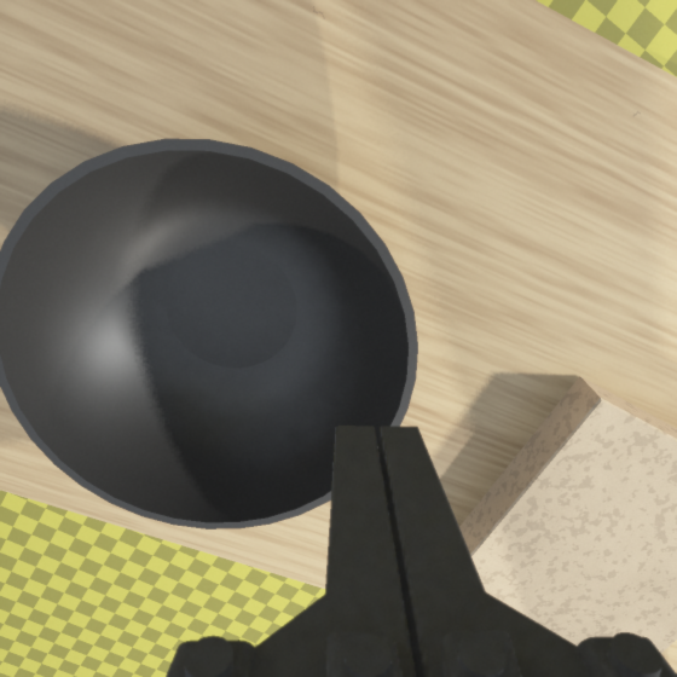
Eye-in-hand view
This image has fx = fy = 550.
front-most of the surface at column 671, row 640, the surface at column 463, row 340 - the surface at column 463, row 340
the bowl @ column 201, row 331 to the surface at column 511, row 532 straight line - 16.0 cm
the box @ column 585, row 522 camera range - 24.2 cm
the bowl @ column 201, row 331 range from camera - 22.1 cm
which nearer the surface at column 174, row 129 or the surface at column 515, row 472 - the surface at column 174, row 129
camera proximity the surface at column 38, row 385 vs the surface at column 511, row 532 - the surface at column 38, row 385
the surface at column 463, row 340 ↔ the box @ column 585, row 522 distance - 9.9 cm
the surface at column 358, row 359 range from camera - 20.9 cm
